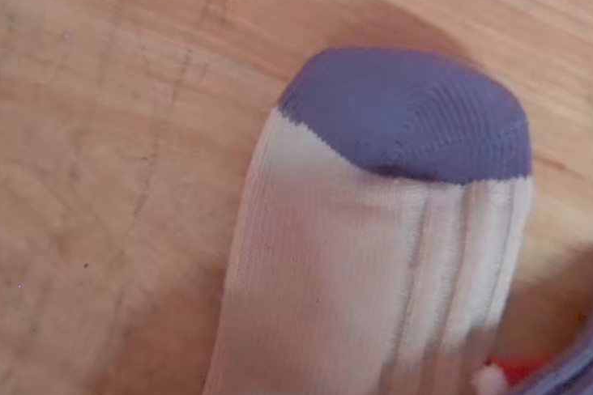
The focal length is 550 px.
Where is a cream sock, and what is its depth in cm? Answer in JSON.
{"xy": [387, 184], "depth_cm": 15.4}
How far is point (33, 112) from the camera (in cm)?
15.3
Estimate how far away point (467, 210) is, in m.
0.153
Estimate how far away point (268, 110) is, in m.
0.161
